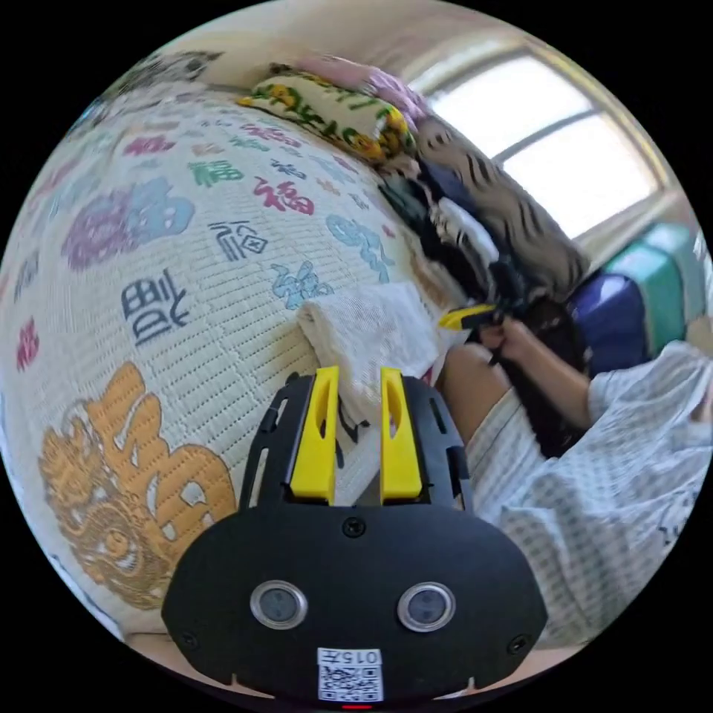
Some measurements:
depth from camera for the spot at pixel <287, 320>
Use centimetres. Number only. 29.0
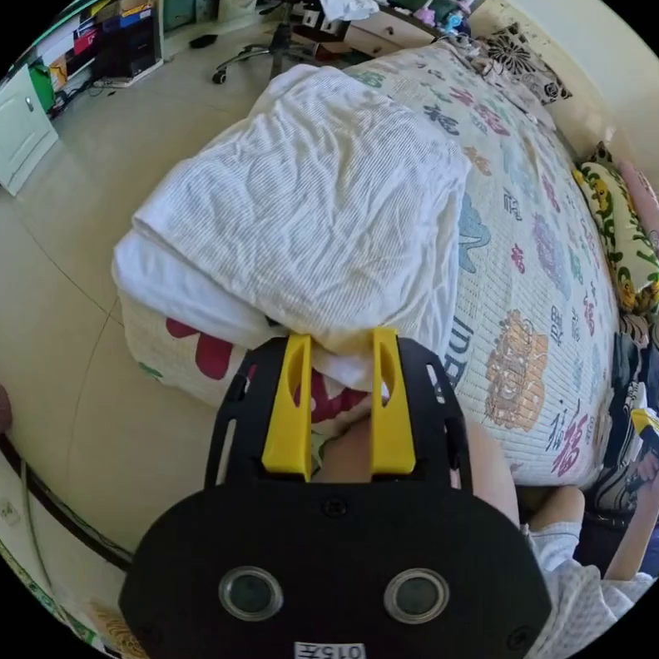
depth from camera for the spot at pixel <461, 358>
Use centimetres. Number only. 32.1
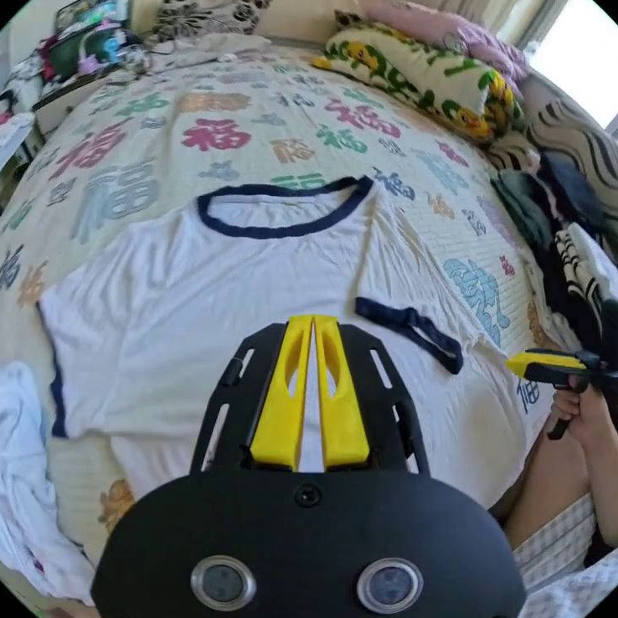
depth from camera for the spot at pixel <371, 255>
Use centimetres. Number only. 41.4
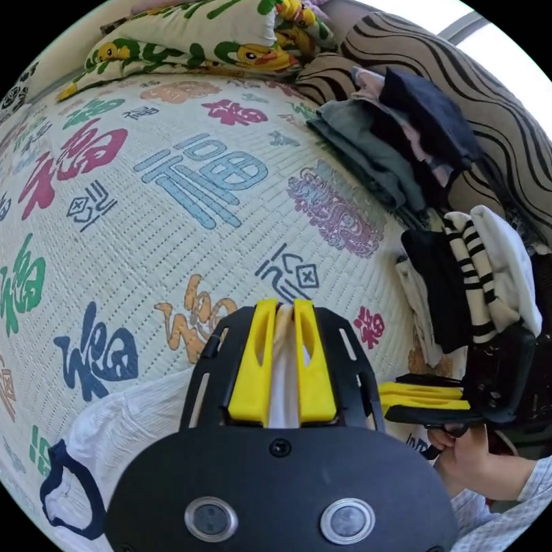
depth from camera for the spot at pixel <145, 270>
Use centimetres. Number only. 21.7
